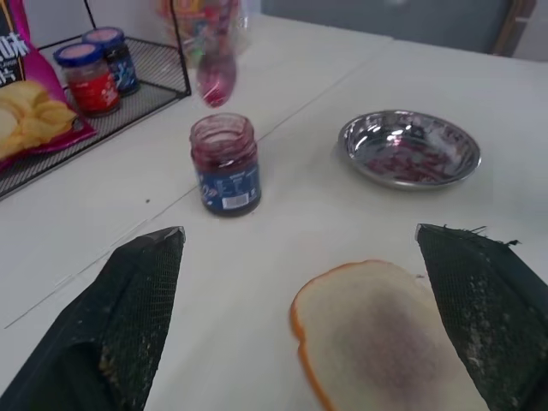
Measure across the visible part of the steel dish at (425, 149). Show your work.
Actual size ≈ 13.5 cm
Edges: (342, 149), (479, 149)
Size in the image = 479 - 342 = 137 px
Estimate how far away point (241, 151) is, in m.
0.289
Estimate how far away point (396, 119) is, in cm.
39.7
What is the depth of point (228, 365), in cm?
22.4
